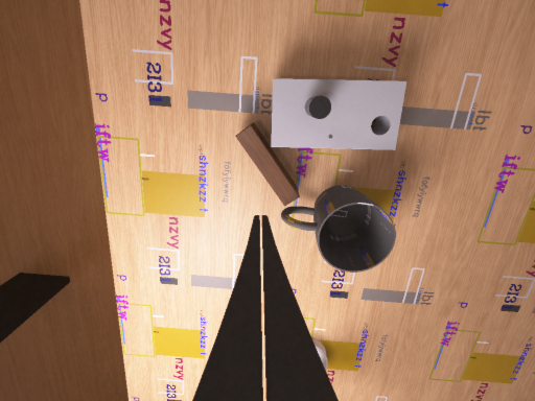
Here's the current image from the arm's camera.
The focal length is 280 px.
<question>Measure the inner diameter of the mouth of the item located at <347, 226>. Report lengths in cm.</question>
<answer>8.3</answer>
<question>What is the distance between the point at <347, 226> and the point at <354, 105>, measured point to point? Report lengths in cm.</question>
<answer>16.8</answer>
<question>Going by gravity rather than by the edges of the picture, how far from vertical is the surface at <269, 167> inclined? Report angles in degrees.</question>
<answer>90</answer>
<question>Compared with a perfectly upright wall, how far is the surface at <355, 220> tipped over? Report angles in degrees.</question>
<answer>89</answer>
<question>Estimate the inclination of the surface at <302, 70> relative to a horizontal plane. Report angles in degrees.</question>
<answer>0</answer>
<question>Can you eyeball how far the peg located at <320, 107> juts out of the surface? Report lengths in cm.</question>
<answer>4.5</answer>
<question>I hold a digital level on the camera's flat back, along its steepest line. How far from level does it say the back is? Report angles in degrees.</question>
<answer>19</answer>
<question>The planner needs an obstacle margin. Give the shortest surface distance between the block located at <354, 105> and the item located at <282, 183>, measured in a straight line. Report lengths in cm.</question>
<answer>0.5</answer>
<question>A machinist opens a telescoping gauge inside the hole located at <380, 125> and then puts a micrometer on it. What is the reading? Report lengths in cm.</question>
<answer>2.1</answer>
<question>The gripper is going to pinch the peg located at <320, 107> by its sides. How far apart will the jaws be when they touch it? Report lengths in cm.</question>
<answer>2.1</answer>
